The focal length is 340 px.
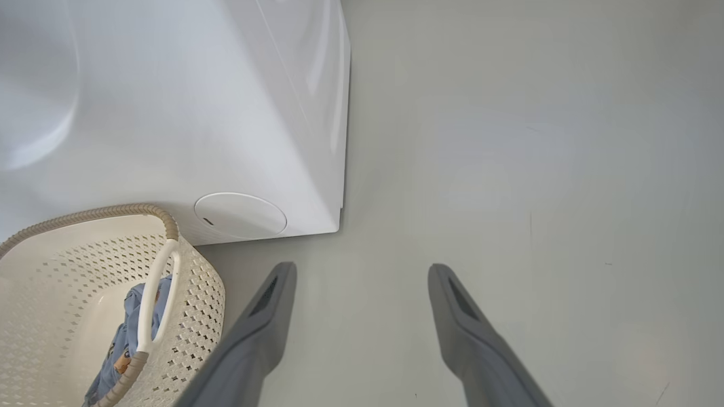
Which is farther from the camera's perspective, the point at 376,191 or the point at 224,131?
the point at 376,191

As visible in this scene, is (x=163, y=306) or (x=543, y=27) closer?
(x=163, y=306)

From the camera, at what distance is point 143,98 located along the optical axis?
0.798 feet

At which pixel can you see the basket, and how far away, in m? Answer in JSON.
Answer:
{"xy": [74, 220], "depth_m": 0.371}

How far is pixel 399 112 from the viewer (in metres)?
0.535

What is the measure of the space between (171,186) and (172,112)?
10.8cm

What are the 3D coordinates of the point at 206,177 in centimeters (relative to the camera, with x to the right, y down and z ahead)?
(-15.4, -2.6, 32.3)

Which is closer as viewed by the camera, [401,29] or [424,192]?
[424,192]

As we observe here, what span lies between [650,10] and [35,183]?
2.920 ft

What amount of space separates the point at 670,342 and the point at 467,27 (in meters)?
0.555

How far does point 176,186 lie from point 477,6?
2.043 feet

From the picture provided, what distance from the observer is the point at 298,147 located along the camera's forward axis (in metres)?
0.299

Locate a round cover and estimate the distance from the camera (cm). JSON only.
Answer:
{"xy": [239, 216], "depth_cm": 38.5}

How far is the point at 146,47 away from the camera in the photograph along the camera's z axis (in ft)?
0.690

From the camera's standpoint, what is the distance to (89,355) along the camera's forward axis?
0.428m

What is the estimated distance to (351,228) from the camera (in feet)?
1.441

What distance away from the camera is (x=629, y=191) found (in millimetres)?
386

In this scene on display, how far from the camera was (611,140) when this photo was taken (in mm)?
427

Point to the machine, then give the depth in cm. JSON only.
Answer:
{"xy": [189, 110], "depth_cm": 25.5}

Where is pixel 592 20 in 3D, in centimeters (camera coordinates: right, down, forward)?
(38.0, -30.3, 55.4)
